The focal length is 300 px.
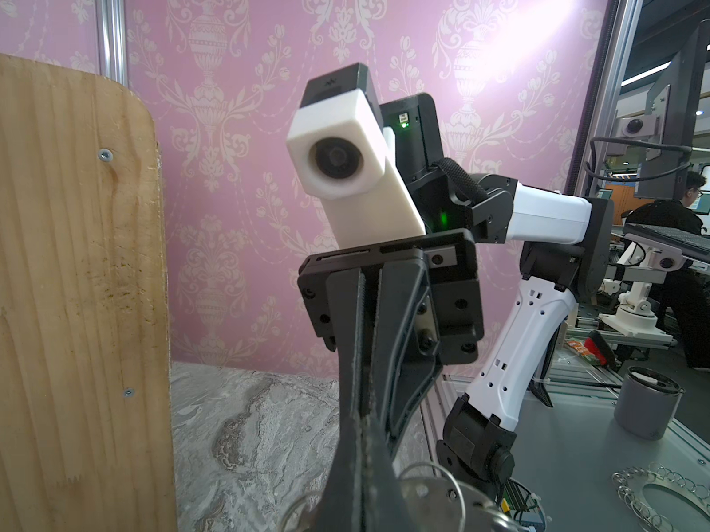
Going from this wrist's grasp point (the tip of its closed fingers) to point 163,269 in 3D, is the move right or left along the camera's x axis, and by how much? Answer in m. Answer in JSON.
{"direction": "left", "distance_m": 0.191}

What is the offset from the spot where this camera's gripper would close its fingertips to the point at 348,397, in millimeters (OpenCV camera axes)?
(-4, -3, 17)

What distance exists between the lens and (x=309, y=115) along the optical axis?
0.117 meters

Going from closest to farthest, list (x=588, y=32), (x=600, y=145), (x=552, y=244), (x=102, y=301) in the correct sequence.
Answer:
(x=102, y=301), (x=552, y=244), (x=600, y=145), (x=588, y=32)

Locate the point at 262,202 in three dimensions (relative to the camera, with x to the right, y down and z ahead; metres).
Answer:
(-0.214, -0.137, 0.695)

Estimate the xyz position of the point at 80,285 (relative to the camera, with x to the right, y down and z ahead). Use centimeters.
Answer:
(-24.0, 1.6, 26.8)

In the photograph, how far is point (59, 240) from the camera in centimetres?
25.4

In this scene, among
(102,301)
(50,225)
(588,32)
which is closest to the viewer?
(50,225)

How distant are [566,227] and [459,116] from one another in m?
0.372

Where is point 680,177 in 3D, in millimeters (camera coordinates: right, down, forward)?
(475, -121, 420)

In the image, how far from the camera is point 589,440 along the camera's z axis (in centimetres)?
58.4

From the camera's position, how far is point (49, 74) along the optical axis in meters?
0.226

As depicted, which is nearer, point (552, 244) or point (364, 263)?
point (364, 263)

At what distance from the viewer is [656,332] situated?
3.329ft

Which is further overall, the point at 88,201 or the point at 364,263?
the point at 88,201

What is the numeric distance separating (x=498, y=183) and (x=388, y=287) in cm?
18.7

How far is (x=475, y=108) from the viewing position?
0.618 m

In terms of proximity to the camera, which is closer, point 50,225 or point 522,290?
point 50,225

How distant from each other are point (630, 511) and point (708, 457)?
0.925 ft

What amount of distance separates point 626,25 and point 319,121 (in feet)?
2.496

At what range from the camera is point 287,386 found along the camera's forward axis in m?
0.669

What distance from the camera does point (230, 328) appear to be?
0.771 m

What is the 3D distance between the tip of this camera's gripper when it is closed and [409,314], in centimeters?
5.1

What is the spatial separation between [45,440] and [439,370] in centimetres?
36.4

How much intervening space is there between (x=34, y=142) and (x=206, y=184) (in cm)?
47.9

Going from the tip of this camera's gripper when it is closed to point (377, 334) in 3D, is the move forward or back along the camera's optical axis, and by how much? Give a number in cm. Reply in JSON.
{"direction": "forward", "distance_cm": 3.2}

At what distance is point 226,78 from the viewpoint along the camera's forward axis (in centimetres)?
63.9
